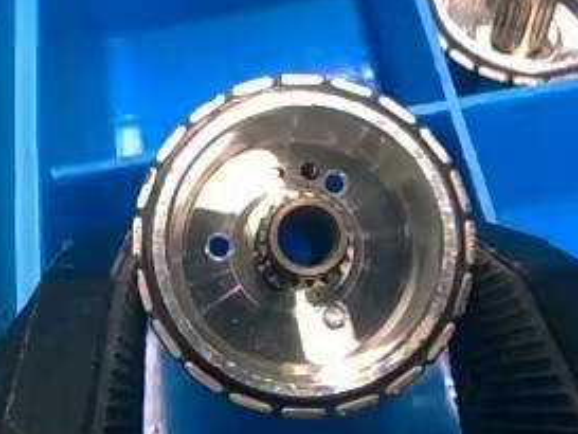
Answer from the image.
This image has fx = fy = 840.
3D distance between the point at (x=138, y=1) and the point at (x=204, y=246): 0.079m
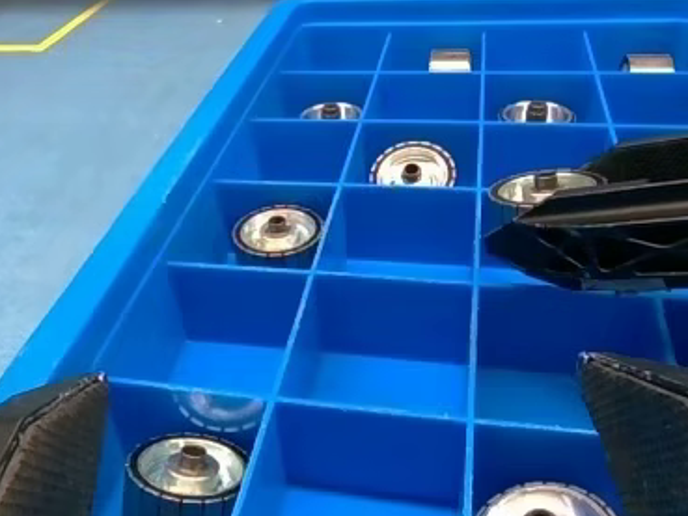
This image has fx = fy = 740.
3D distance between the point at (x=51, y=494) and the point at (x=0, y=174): 0.459m
